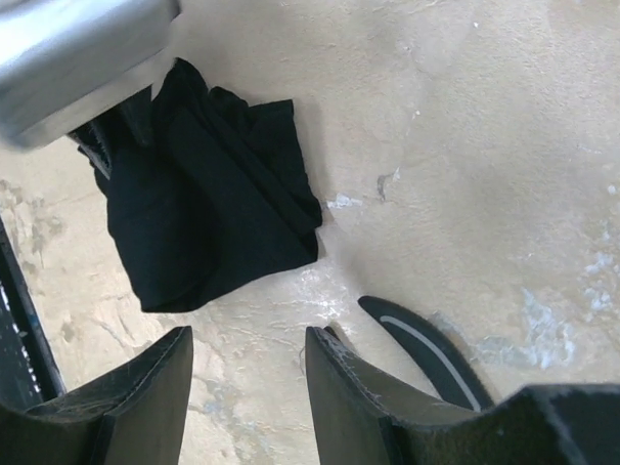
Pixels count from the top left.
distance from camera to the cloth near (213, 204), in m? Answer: Around 0.232 meters
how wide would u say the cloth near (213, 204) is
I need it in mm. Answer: Around 97 millimeters
